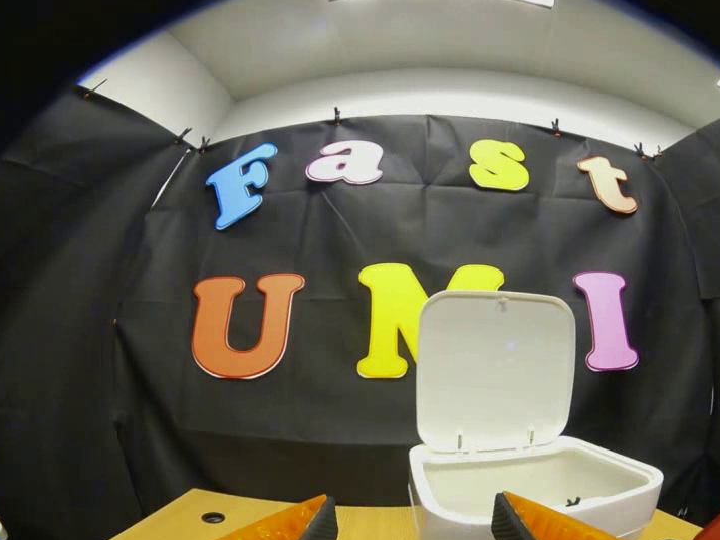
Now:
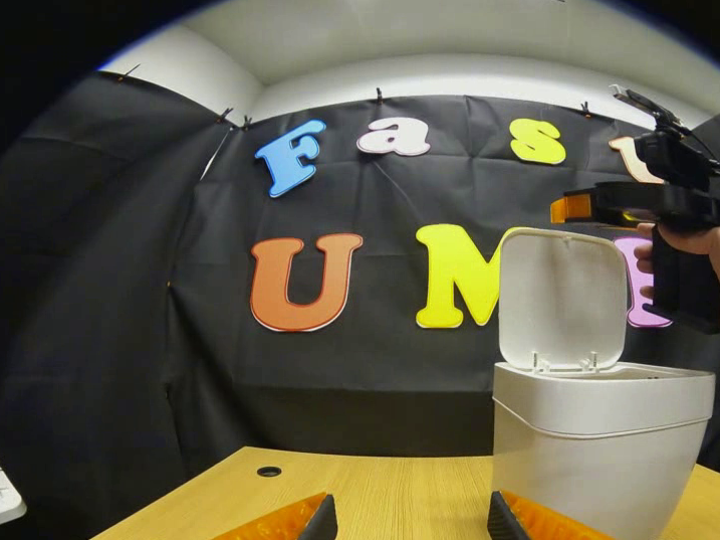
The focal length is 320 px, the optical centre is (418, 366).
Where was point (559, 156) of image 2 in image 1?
[522, 181]
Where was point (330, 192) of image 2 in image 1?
[275, 226]
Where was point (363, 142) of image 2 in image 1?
[312, 169]
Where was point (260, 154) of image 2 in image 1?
[211, 181]
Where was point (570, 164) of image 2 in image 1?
[534, 190]
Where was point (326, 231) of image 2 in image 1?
[268, 270]
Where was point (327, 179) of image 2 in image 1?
[273, 211]
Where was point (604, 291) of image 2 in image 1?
[545, 355]
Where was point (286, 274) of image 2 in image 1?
[227, 316]
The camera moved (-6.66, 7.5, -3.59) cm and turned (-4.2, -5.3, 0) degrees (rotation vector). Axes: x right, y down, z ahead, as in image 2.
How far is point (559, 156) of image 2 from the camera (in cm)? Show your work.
Same point in image 1: (522, 181)
Lens distortion: too large to triangulate
Estimated depth ≈ 72.9 cm
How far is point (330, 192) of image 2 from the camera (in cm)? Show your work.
Same point in image 1: (275, 226)
Lens distortion: too large to triangulate
Estimated depth ≈ 74.2 cm
